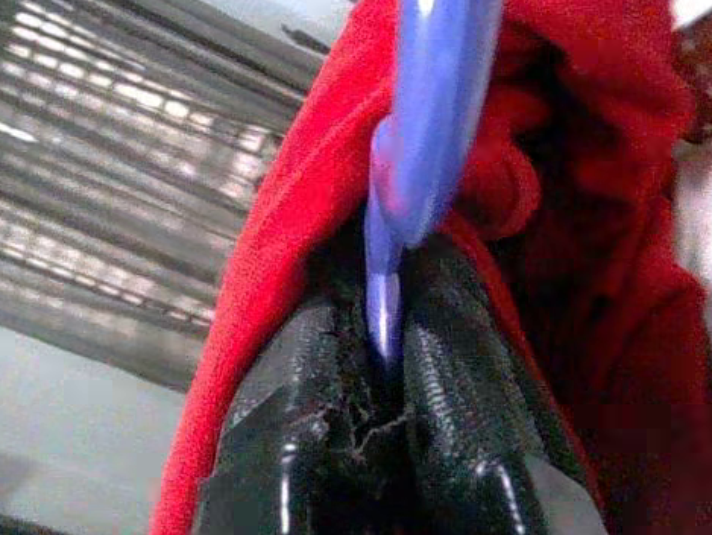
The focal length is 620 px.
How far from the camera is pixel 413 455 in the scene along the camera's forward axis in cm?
6.5

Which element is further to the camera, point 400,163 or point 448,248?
point 448,248

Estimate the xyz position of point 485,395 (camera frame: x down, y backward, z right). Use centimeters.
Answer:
(1.3, -6.4, 1.3)

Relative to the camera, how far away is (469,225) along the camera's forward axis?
9.7 centimetres

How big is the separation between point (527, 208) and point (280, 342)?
5.5 cm

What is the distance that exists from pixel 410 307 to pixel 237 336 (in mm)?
22

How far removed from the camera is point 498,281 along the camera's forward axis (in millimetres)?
95

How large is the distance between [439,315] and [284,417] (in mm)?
22

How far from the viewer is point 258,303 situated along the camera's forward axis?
0.08m

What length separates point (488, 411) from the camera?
2.48 inches

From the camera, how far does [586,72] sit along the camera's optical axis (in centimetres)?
10.1

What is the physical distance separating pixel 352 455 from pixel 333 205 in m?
0.03

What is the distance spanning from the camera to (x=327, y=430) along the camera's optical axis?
62 millimetres

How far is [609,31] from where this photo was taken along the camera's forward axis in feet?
0.31

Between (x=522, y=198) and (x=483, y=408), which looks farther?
(x=522, y=198)

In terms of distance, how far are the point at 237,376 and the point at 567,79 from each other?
7.6cm

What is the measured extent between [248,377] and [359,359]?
0.043ft

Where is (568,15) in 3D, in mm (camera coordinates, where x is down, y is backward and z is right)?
(-38, -92, 32)

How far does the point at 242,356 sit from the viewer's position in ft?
0.25

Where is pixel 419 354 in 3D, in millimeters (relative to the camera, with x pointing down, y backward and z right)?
(10, -69, 7)
